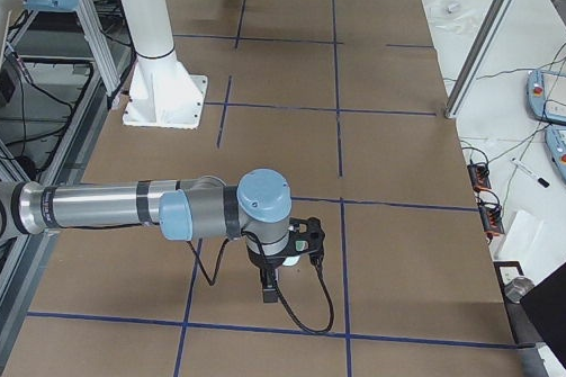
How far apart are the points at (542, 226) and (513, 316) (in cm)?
40.5
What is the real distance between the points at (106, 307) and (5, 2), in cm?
72.4
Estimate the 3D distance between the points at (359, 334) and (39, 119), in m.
2.29
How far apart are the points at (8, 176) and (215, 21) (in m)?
1.14
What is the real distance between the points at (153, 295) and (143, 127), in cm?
61.5
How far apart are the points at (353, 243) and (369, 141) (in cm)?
40.8
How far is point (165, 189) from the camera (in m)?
0.73
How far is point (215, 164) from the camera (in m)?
1.32
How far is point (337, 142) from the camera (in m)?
1.38
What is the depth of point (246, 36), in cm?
172.1
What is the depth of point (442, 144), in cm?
137.1
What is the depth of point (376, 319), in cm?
103.2
